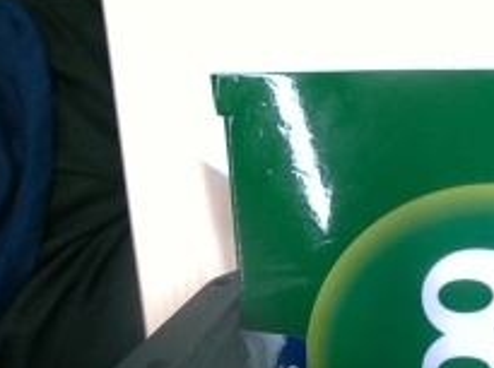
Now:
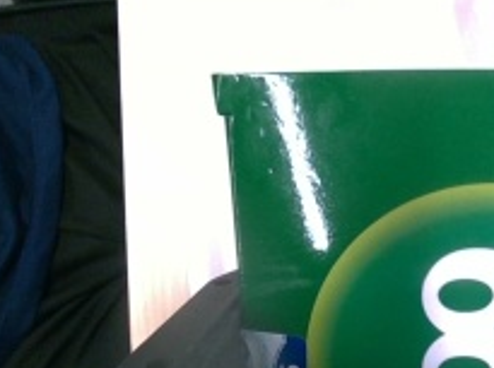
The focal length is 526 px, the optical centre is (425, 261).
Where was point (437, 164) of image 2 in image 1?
moved
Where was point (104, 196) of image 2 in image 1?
[99, 135]
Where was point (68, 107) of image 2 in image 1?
[55, 52]
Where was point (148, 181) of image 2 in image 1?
[140, 97]
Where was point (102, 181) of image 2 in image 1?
[95, 121]
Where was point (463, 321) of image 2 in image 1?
moved
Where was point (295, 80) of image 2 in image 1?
moved
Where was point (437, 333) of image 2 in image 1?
moved
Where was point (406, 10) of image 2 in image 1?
out of view
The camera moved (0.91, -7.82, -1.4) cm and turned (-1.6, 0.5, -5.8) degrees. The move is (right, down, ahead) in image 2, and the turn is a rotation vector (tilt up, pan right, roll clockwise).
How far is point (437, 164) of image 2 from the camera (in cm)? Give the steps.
In image 1: it moved, so can't triangulate
Depth by eye ~ 7.4 cm
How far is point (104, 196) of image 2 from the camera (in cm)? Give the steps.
In image 1: (99, 135)
Lens distortion: small
Without the rotation = (99, 135) rotated by (1.6, -0.5, 5.8) degrees = (105, 86)
Parallax in y = 86 - 196 = -110 px
Pixels from centre = 86 - 261 = -175 px
Depth = (focal length * move down - pixels from centre * move ahead) / parallax = (526 * (-7.82) - (-175) * (-1.4)) / (-110) = (-4113.32 - 245) / (-110) = -4358.32 / (-110) = 39.6 cm
